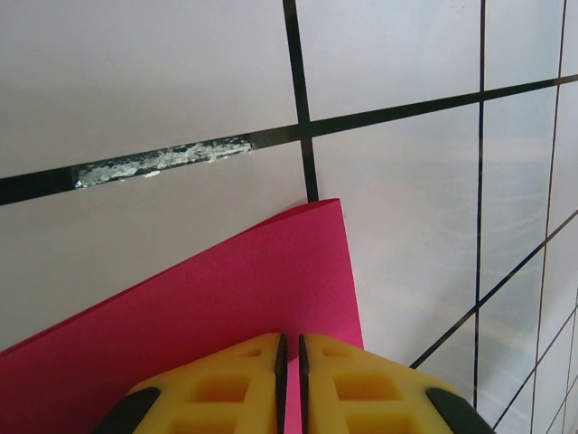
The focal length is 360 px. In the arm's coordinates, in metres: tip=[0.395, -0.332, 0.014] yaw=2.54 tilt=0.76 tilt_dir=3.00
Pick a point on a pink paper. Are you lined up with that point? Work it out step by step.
Pink paper: at (277, 278)
Going straight down, the gripper lands at: (290, 347)
Offset right in the picture ≈ -0.004 m
Offset up in the picture ≈ 0.020 m
Picture right, in the arm's axes = (cos(yaw), sin(yaw)) = (cos(2.54), sin(2.54)) = (-0.824, 0.566)
Picture up, in the arm's axes = (-sin(yaw), cos(yaw)) = (-0.566, -0.824)
Move = offset right × picture right + offset up × picture up = -0.004 × (-0.824, 0.566) + 0.020 × (-0.566, -0.824) = (-0.008, -0.019) m
New position = tip + move = (0.395, -0.332) + (-0.008, -0.019) = (0.387, -0.351) m
Length of the move = √((-0.008)² + (-0.019)²) = 0.021 m
Lined up (within 0.02 m)? 0.021 ≥ 0.02, so no
